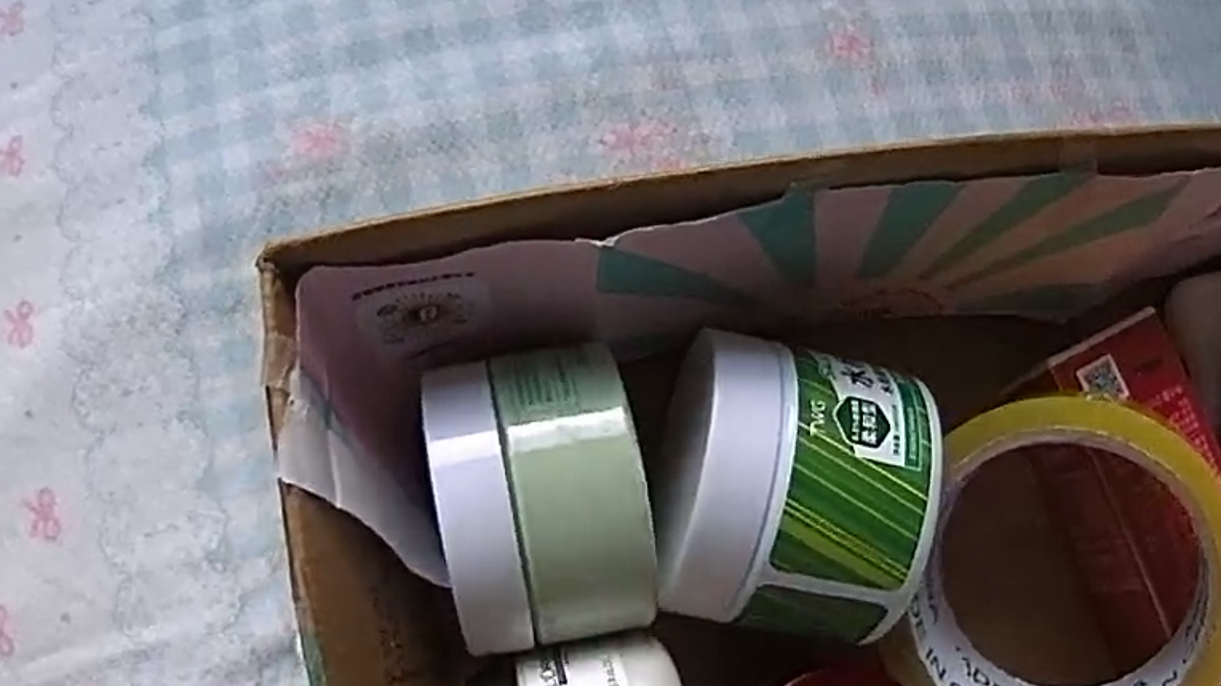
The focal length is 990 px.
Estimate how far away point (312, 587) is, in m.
0.165
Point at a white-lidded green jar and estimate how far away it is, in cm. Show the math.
Position in the image: (799, 464)
Endpoints: (773, 628), (826, 355)
Size in the image = √((826 - 773)² + (628 - 355)²) = 278 px
Actual size ≈ 6.2 cm
Distance = focal length · actual size / size in the image = 990 · 6.2 / 278 = 22.1 cm
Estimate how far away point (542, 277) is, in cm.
20.0
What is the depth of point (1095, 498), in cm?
24.5
